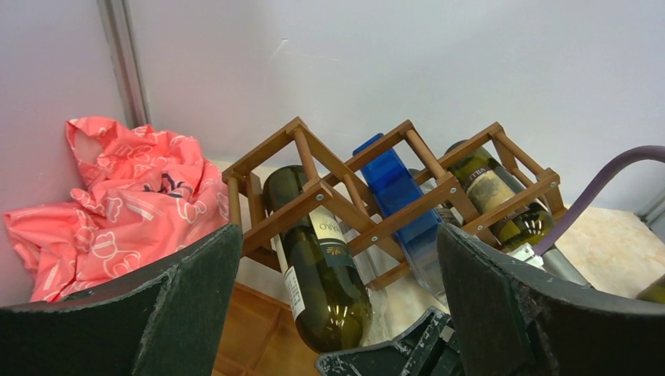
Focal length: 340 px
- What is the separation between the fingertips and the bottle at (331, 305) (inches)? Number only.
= 6.8
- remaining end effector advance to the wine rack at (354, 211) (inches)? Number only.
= 5.4
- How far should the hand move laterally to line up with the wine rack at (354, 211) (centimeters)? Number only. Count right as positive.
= +1.7
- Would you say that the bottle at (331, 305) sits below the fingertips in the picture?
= yes
